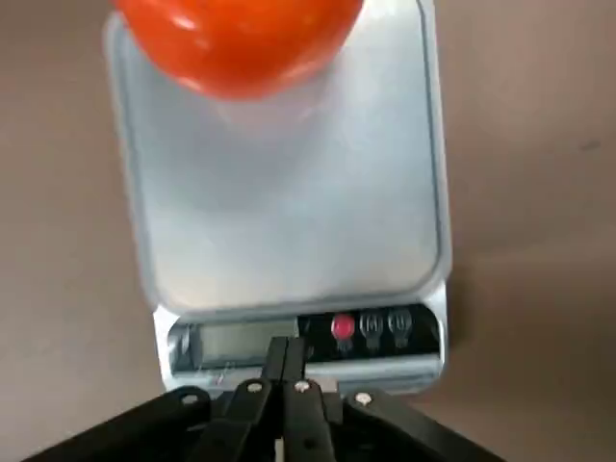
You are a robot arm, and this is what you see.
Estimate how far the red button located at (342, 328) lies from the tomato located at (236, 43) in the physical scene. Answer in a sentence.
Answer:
Taking depth into account, the tomato located at (236, 43) and the red button located at (342, 328) are 138 mm apart.
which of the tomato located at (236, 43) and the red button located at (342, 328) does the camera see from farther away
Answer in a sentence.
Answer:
Checking the tomato located at (236, 43) against the red button located at (342, 328), the farther from the camera turns out to be the red button.
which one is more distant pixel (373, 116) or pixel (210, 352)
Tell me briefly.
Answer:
For pixel (373, 116) versus pixel (210, 352), the deeper object is pixel (210, 352).
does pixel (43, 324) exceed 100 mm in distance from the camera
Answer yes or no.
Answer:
yes
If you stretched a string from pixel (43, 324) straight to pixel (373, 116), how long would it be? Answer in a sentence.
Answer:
The direct distance between pixel (43, 324) and pixel (373, 116) works out to 215 mm.
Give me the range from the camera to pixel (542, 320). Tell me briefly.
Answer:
The distance between the lens and pixel (542, 320) is 210 mm.
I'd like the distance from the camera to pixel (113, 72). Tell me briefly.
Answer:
The depth of pixel (113, 72) is 163 mm.
